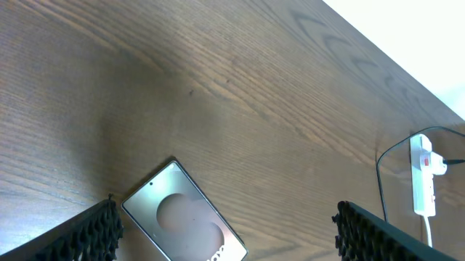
Query: Is the gripper going to be short of the phone even after moving 7cm in the direction it points? Return JSON.
Result: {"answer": true}
Query: Does the phone lie on the left-hand or right-hand side of the gripper? Return JSON.
Result: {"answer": "left"}
